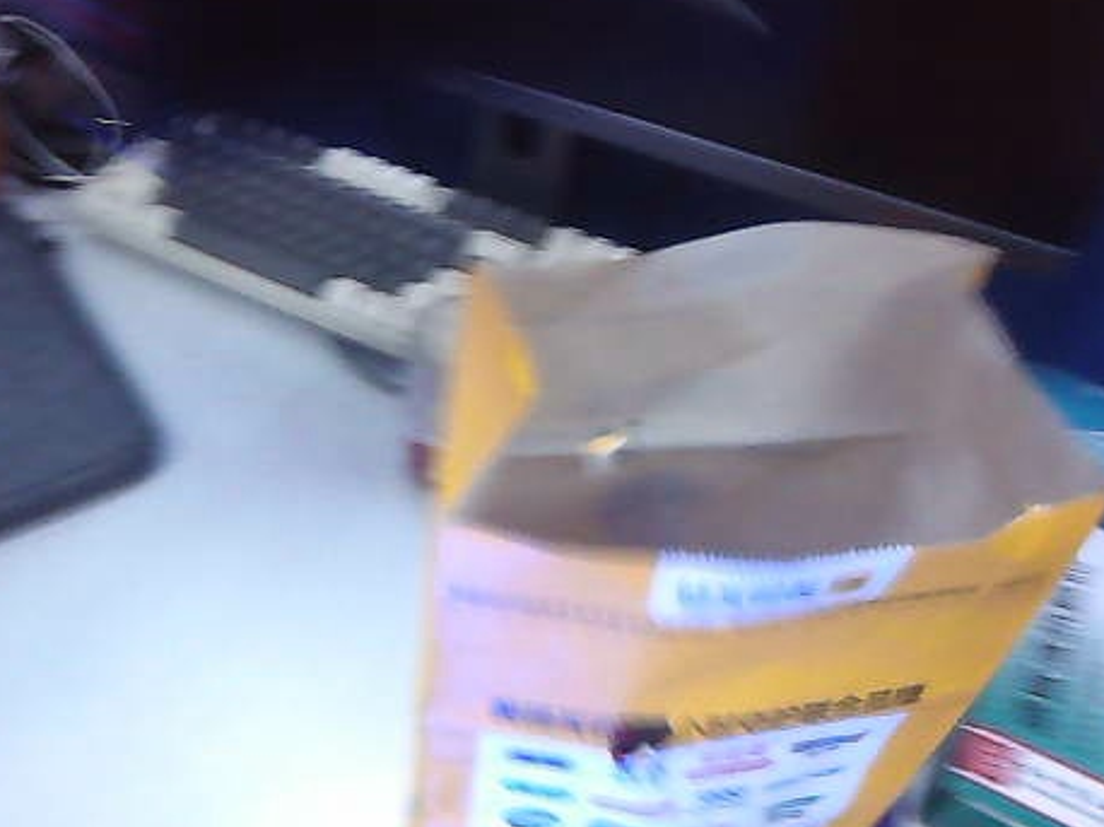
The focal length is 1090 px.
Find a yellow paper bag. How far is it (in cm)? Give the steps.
Location: (724, 637)
Edges: (429, 588), (1030, 620)
Apparent span = √((1030 − 429)² + (620 − 588)²) = 602 px
True span ≈ 14.8 cm
Distance = focal length × true span / apparent span = 1090 × 14.8 / 602 = 26.8 cm
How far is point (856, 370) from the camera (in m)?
0.280
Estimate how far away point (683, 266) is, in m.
0.298
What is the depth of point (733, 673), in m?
0.262
